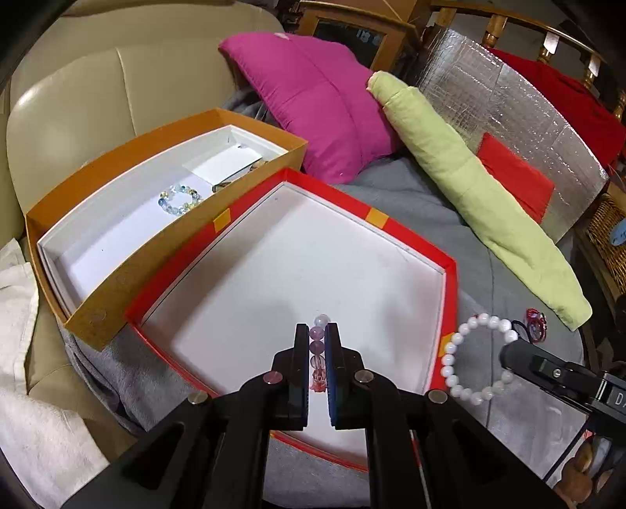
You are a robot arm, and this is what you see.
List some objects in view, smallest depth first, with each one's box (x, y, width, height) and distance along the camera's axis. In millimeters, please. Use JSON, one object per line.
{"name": "blue bead bracelet", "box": [158, 184, 44, 33], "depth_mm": 250}
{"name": "magenta pillow", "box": [220, 32, 179, 151], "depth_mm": 325}
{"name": "light green cushion", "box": [368, 72, 224, 258], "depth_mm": 386}

